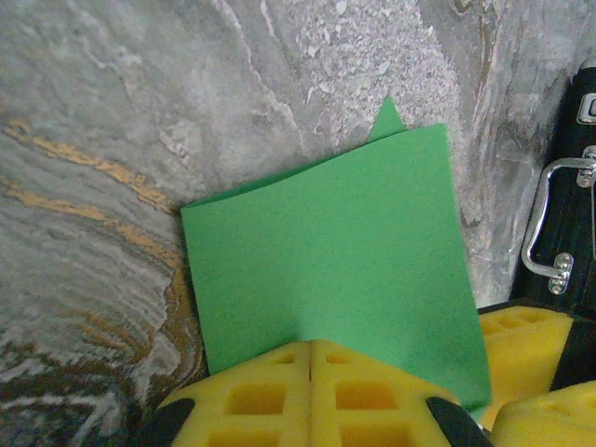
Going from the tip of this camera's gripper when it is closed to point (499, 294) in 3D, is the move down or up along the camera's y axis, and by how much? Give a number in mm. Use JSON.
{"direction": "down", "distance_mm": 24}

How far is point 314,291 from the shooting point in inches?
3.42

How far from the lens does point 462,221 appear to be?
180 millimetres

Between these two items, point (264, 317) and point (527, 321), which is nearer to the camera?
point (264, 317)

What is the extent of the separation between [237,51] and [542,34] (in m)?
0.242

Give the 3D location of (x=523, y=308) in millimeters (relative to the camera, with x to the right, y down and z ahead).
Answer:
(94, 36, 154)

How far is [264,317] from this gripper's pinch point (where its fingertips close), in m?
0.023

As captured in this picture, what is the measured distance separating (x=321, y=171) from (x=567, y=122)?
0.347 m

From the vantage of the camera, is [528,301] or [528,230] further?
[528,230]

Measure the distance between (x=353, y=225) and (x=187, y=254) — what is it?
0.045 m

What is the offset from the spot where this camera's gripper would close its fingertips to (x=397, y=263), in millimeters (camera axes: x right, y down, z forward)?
(26, -24, 12)

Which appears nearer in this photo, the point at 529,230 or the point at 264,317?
the point at 264,317

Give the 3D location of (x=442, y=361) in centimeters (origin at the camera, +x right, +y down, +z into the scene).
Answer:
(4.6, 4.5, 11.8)

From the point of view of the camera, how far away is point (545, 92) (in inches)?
10.46

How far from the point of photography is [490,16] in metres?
0.148

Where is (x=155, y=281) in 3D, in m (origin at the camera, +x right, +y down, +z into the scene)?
(-0.024, 0.010, 0.060)

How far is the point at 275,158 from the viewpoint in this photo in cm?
7.4

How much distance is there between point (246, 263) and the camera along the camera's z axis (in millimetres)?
71

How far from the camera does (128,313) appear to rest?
2.27 inches

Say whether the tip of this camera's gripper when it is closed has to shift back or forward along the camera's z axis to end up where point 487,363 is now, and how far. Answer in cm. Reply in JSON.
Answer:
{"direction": "forward", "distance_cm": 3.4}

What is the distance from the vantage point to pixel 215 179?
0.065m

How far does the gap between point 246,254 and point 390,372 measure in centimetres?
3.7

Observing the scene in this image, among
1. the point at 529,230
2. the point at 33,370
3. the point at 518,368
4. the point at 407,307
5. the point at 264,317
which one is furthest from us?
the point at 529,230

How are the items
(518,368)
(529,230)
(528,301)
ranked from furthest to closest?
(529,230) → (528,301) → (518,368)

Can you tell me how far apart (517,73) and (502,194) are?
73 mm

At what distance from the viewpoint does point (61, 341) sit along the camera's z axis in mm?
51
